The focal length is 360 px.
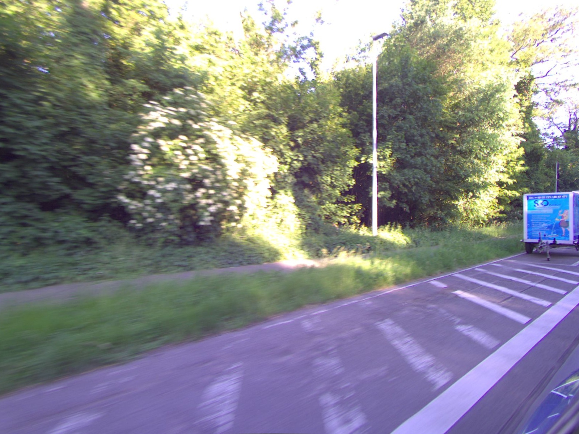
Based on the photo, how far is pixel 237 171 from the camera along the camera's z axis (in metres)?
9.60

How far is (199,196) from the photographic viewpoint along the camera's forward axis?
29.1ft

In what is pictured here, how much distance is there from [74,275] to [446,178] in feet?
69.6

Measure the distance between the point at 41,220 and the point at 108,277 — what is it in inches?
74.8

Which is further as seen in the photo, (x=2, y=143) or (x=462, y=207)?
(x=462, y=207)

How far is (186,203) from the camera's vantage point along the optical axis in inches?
345

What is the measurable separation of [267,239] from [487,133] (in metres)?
16.7

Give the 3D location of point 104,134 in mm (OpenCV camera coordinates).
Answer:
(-4129, -1780, 7831)

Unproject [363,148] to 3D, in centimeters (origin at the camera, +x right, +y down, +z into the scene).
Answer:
(413, -371, 2042)

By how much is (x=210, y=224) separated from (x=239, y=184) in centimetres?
136

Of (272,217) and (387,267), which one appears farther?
(272,217)

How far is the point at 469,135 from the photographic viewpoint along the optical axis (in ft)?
75.3

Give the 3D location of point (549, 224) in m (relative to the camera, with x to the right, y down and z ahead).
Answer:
(8.55, 0.22, 12.23)

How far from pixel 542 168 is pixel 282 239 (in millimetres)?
36151

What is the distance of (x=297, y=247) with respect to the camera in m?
11.4

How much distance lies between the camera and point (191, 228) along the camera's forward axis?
34.1 feet

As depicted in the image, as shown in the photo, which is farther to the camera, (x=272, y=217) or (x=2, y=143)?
(x=272, y=217)

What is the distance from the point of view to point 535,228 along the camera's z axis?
12488 millimetres

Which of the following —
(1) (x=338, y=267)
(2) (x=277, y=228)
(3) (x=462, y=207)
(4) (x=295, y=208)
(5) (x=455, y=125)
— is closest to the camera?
(1) (x=338, y=267)

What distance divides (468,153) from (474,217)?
6.98m

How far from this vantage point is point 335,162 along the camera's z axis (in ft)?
61.6

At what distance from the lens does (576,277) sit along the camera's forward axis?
8381 millimetres

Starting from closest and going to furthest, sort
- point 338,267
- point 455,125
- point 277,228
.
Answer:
point 338,267 → point 277,228 → point 455,125
